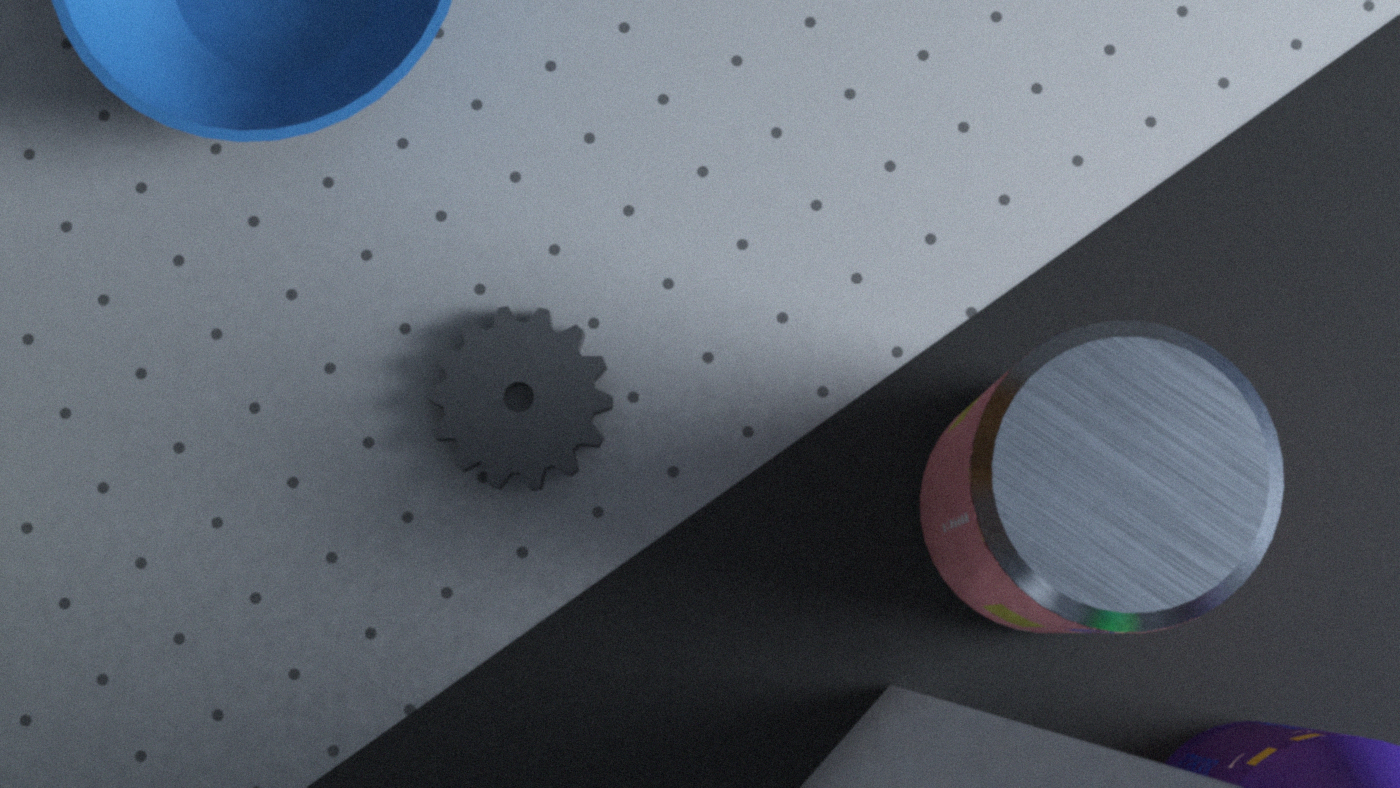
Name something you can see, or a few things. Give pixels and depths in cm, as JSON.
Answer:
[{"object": "can", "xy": [1105, 484], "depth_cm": 45.2}]

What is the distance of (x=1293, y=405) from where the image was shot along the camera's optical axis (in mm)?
576

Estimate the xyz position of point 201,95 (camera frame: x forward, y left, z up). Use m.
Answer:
(0.573, 0.132, 0.079)

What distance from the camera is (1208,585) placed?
45.0 centimetres

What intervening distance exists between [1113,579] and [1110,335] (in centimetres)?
5.1

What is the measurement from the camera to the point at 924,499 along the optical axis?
557 millimetres

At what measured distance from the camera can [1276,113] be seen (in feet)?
1.92

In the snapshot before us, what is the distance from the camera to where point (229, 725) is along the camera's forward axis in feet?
1.87

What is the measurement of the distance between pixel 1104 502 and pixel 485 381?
0.19 metres

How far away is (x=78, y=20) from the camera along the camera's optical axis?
0.56 meters

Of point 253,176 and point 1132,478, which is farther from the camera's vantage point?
point 253,176

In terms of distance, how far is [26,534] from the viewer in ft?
1.89

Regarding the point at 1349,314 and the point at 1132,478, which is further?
the point at 1349,314

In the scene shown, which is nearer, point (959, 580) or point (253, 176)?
point (959, 580)

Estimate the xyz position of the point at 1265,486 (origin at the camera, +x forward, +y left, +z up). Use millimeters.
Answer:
(452, -118, -19)

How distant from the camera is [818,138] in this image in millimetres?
585

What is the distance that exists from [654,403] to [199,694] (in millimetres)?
142

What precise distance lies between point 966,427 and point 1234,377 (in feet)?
0.20
